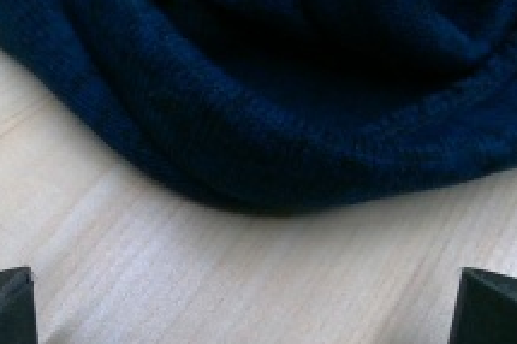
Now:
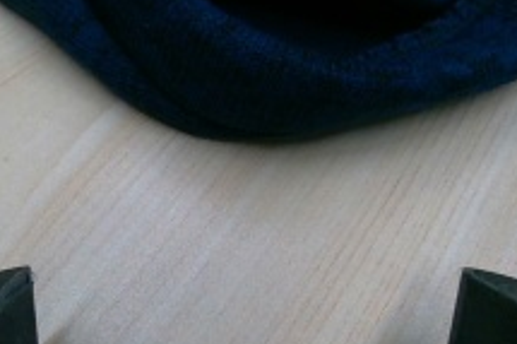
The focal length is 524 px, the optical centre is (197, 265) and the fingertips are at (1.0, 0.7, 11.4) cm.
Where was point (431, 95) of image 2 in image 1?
[465, 175]
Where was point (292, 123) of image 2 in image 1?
[309, 198]
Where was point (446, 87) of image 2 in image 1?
[481, 167]
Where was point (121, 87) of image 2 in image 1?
[124, 151]
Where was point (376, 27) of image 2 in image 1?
[400, 85]
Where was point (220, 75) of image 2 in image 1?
[231, 147]
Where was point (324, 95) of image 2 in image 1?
[348, 177]
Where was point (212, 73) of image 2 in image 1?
[223, 144]
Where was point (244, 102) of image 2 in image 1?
[257, 175]
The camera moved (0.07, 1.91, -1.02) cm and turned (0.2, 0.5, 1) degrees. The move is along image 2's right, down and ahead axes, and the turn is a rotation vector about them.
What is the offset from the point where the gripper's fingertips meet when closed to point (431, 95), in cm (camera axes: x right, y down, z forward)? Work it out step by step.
In image 1: (465, 175)
Lens distortion: small
Corrected for the turn = (465, 175) rotated by (-0.2, -0.5, -1) degrees = (458, 173)
Shift in y = 173 - 95 = 78 px
Pixels from centre = 173 - 265 = -92 px
Depth = (focal length * move down - pixels from centre * move ahead) / shift = (524 * 1.91 - (-92) * (-1.02)) / 78 = (1000.84 - 93.84) / 78 = 907 / 78 = 11.6 cm
Right of the camera = (x - centre x) * depth / focal length = (431 - 197) * 11.6 / 524 = 5.2 cm
Down from the camera = (y - centre y) * depth / focal length = (95 - 265) * 11.6 / 524 = -3.8 cm
From the fingertips = (right, down, depth) - fingertips = (5.2, -3.8, 11.6) - (1.0, 0.7, 11.4) = (4.2, -4.5, 0.2) cm
Between the fingers? no
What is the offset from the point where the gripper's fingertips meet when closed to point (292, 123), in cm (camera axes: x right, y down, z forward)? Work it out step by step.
In image 1: (309, 198)
Lens distortion: small
Corrected for the turn = (309, 198) rotated by (-0.2, -0.5, -1) degrees = (303, 198)
Shift in y = 198 - 123 = 75 px
Pixels from centre = 198 - 265 = -67 px
Depth = (focal length * move down - pixels from centre * move ahead) / shift = (524 * 1.91 - (-67) * (-1.02)) / 75 = (1000.84 - 68.34) / 75 = 932.5 / 75 = 12.4 cm
Right of the camera = (x - centre x) * depth / focal length = (292 - 197) * 12.4 / 524 = 2.2 cm
Down from the camera = (y - centre y) * depth / focal length = (123 - 265) * 12.4 / 524 = -3.4 cm
From the fingertips = (right, down, depth) - fingertips = (2.2, -3.4, 12.4) - (1.0, 0.7, 11.4) = (1.2, -4.1, 1.0) cm
Between the fingers? no
